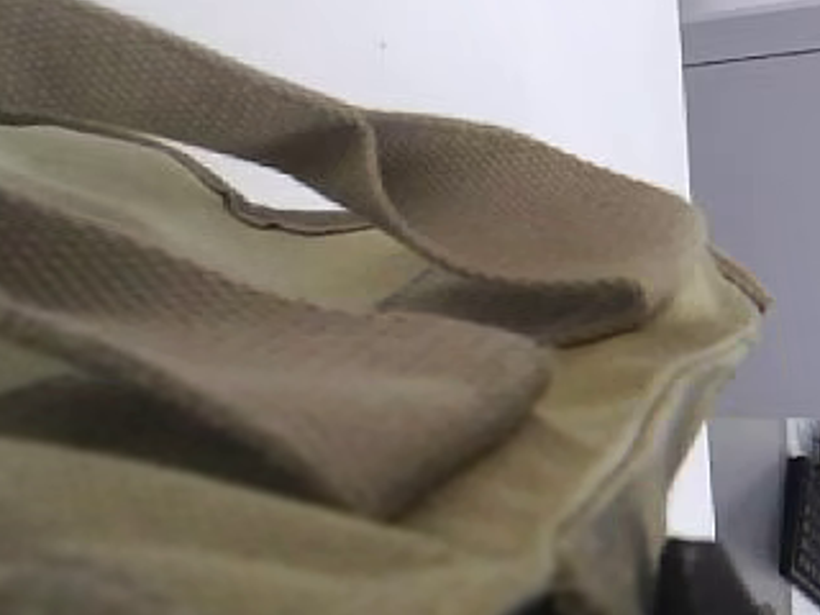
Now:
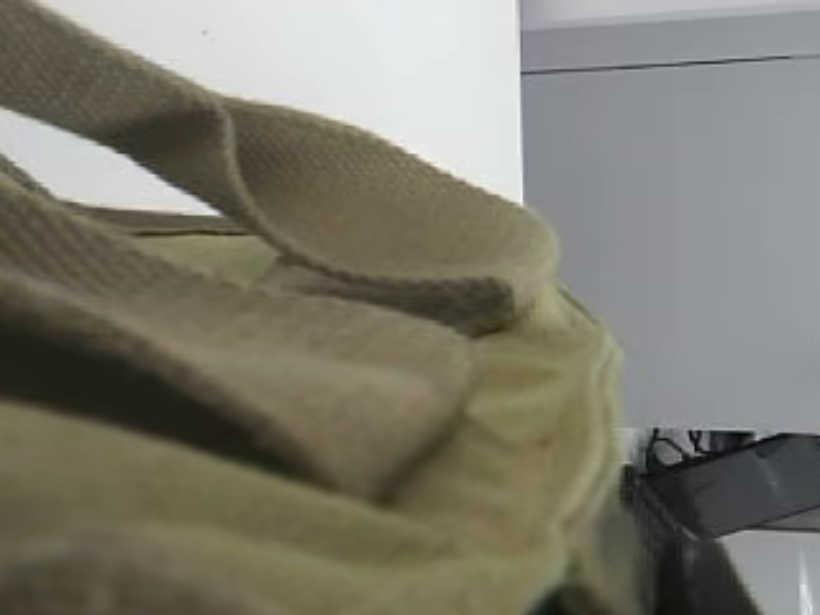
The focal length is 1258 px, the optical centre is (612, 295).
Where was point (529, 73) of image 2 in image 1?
[692, 65]
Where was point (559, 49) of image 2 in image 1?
[726, 39]
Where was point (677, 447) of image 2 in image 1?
out of view
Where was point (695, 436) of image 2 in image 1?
out of view
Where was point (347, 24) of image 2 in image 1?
[514, 27]
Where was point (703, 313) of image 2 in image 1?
out of view
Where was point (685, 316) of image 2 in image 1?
out of view
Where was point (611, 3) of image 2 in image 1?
out of view
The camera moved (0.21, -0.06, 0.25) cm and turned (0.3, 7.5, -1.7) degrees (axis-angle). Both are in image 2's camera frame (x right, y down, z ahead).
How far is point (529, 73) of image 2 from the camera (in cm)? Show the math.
In image 1: (692, 65)
Lens distortion: small
With the camera's turn undone = (692, 65) rotated by (-0.3, -7.5, 1.7) degrees = (534, 72)
Disparity in x = 534 - 529 = 5 px, too small to triangulate
Estimated depth ~ 111.6 cm
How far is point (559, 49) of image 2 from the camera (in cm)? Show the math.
In image 1: (726, 39)
Lens distortion: small
With the camera's turn undone = (726, 39) rotated by (-0.3, -7.5, 1.7) degrees = (568, 48)
Disparity in x = 568 - 559 = 9 px, too small to triangulate
Estimated depth ~ 110.3 cm
